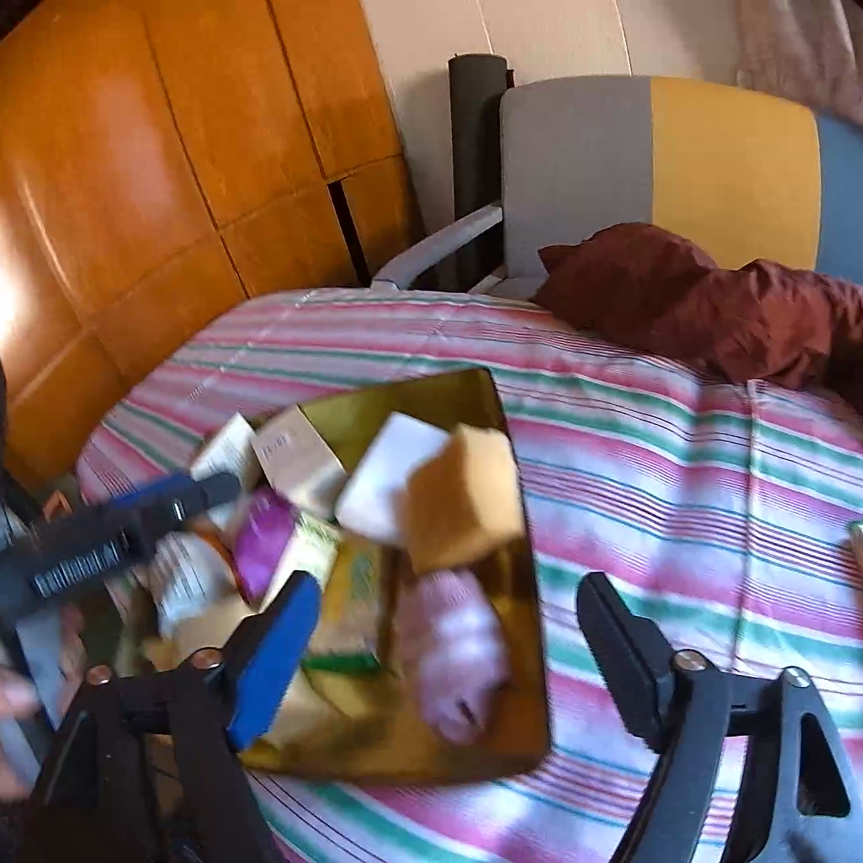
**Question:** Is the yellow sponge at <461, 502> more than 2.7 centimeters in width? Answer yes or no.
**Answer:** Yes.

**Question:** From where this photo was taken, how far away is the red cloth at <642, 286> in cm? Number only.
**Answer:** 31.2

